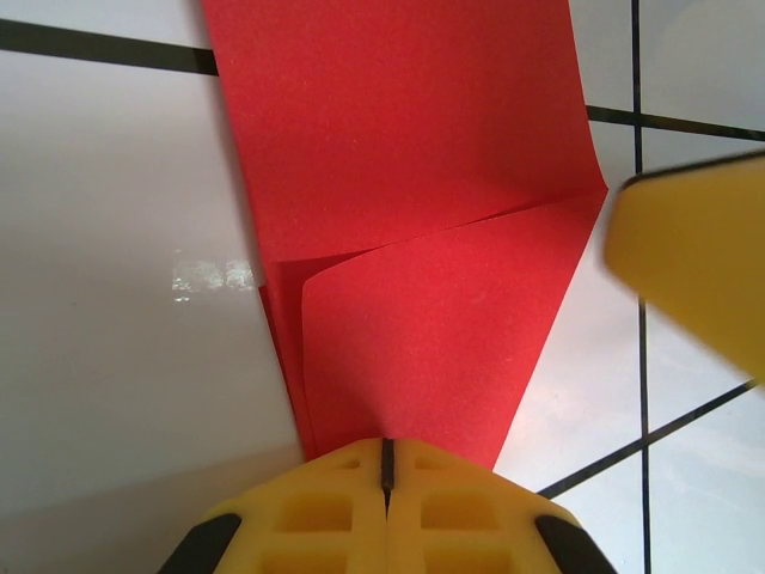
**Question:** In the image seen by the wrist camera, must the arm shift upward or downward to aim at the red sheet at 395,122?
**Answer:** Shift up, then it points at the red sheet at 395,122.

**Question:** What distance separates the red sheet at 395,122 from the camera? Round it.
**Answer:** That's 9 cm.

